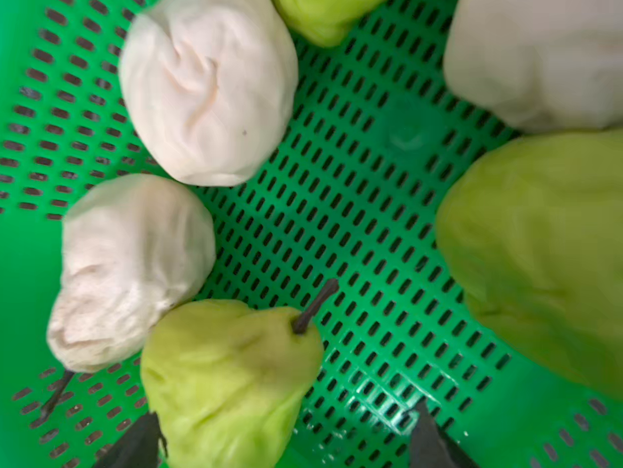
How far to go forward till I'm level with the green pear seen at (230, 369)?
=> Roughly 2.3 cm.
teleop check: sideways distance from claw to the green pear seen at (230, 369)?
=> Something like 1.8 cm to the left.
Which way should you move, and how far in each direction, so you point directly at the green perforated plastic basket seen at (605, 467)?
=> Go 9.4 cm to the right and 1.2 cm down.
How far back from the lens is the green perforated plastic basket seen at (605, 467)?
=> Somewhere near 9.8 cm.
